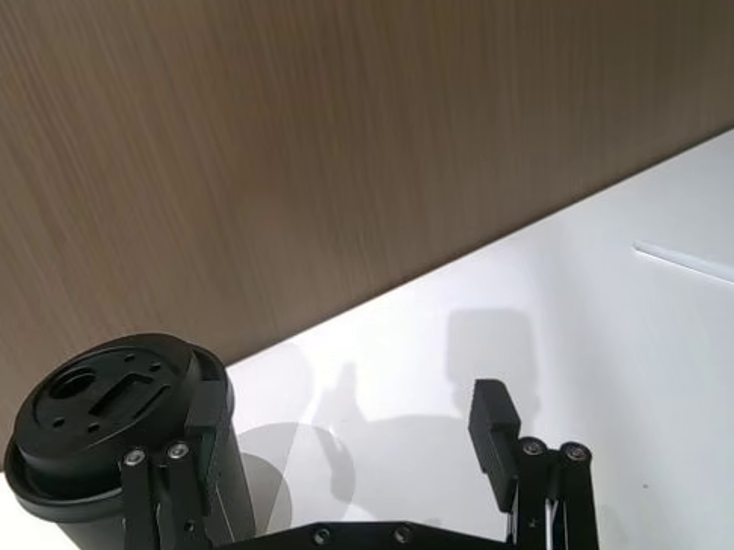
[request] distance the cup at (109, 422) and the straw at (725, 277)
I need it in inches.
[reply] About 14.6 inches
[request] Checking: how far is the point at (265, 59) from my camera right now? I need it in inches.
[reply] About 13.5 inches
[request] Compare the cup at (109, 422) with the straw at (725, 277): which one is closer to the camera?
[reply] The cup
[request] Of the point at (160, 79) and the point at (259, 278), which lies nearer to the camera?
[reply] The point at (160, 79)
